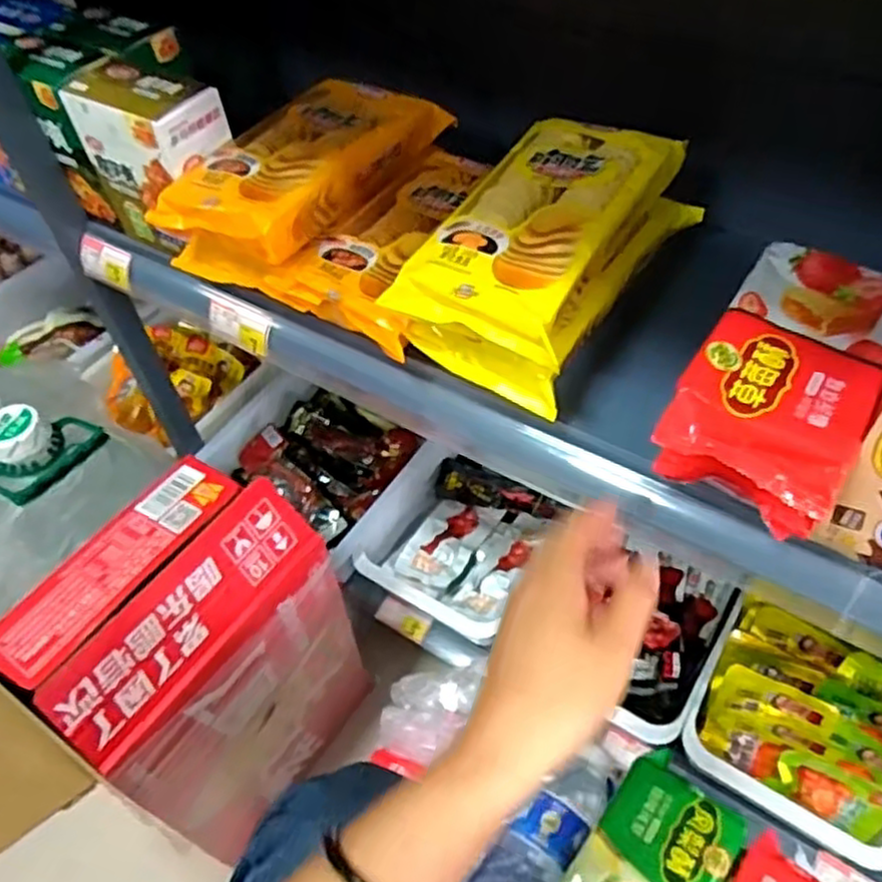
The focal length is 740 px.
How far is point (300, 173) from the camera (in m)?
0.596
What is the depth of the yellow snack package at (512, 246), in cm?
53.7
